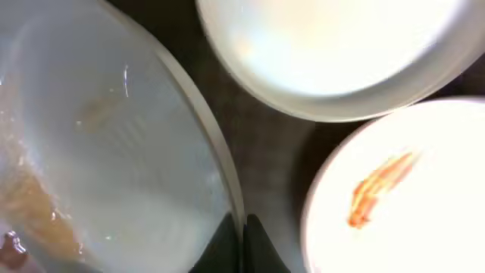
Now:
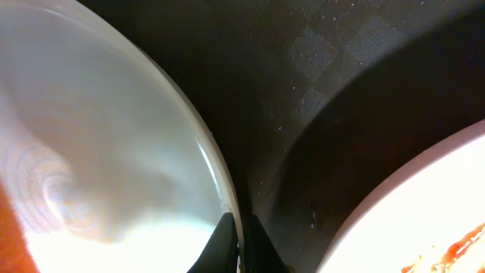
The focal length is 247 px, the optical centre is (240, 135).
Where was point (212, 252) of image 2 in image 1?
on the gripper
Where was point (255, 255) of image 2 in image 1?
on the gripper
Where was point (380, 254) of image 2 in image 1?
[361, 170]
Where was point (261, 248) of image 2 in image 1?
on the gripper
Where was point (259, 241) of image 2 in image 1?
on the gripper
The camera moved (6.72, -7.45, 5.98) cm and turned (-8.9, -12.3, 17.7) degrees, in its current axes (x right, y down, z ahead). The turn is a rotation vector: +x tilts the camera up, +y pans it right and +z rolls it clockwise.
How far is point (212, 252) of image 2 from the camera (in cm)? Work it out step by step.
In image 1: it moves with the camera, so can't triangulate
Depth by eye ≈ 6.4 cm
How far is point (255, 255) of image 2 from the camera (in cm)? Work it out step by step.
In image 1: it moves with the camera, so can't triangulate
Depth by eye ≈ 6.3 cm
